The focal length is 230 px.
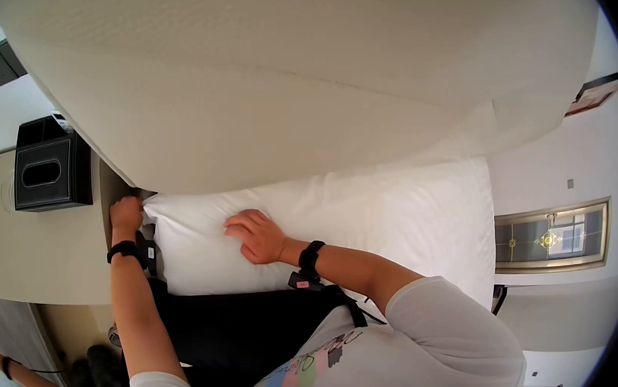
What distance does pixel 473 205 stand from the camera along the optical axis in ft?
3.16

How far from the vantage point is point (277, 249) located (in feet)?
1.51

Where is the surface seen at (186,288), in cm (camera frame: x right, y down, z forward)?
(-23.9, 19.3, 39.3)

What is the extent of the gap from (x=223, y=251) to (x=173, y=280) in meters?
0.13

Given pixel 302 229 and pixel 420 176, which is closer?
pixel 302 229

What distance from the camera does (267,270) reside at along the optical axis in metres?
0.48

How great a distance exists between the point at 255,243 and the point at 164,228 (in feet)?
0.58

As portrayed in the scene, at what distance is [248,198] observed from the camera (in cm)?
47.2

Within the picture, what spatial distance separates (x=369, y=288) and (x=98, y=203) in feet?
1.77

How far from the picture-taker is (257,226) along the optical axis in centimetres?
43.1

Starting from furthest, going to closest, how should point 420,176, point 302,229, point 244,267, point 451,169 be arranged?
point 451,169 > point 420,176 > point 302,229 > point 244,267

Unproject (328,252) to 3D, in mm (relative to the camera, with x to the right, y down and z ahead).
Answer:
(38, 110, 427)

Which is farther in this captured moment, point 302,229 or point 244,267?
point 302,229

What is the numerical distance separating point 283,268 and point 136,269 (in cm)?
30.9

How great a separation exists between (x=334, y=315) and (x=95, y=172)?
560 millimetres

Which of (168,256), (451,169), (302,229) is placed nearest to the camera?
(168,256)

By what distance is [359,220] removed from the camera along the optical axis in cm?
58.0

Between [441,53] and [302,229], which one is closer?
[302,229]

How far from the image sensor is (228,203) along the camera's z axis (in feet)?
1.46

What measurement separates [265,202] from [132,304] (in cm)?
33.2

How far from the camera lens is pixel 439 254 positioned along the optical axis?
749 millimetres

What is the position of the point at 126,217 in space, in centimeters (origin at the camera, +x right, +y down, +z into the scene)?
(-37.5, 5.6, 37.5)

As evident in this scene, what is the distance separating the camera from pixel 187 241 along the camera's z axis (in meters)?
0.38
